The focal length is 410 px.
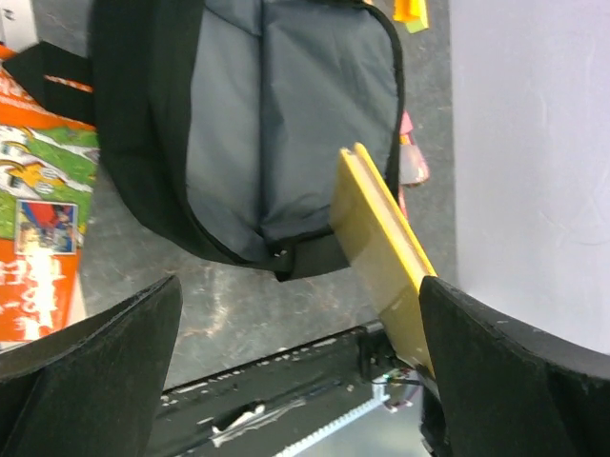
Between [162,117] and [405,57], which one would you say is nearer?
[162,117]

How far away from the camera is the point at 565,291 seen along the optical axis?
773 mm

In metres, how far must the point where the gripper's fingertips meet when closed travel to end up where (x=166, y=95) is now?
0.19

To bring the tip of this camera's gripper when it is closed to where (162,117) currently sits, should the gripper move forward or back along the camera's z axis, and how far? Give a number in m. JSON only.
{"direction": "forward", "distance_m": 0.129}

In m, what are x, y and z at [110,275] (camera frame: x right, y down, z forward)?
(-0.167, 0.040, 0.351)

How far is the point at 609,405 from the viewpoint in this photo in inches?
2.20

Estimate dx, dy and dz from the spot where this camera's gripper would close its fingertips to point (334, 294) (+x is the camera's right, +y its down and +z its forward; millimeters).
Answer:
(42, 73, 421)

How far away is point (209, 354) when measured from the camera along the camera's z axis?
1.389 feet

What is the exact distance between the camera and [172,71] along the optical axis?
0.910 ft

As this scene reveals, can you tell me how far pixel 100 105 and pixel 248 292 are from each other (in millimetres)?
242

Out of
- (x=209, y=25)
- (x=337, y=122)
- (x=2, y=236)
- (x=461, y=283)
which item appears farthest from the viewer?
(x=461, y=283)

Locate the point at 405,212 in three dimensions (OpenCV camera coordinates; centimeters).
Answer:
(17.4, -2.7, 71.4)

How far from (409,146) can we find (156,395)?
580mm

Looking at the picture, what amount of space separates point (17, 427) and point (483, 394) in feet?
0.30

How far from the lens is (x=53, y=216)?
29.8 cm

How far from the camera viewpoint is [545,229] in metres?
0.79

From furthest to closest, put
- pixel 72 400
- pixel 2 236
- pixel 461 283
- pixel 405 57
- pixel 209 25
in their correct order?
pixel 461 283 → pixel 405 57 → pixel 209 25 → pixel 2 236 → pixel 72 400

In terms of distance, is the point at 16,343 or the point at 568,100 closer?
the point at 16,343

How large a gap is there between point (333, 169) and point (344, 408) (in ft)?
1.11

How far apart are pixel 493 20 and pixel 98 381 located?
3.238ft

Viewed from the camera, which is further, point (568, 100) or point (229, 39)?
point (568, 100)

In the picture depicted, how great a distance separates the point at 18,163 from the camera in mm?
281

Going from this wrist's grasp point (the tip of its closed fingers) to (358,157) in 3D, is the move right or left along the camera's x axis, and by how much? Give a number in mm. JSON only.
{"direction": "right", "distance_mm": 29}

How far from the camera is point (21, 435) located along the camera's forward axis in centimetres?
6.3

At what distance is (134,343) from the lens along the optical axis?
10.5 centimetres

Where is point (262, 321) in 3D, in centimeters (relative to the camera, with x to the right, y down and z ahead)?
(-4.9, 10.7, 47.6)
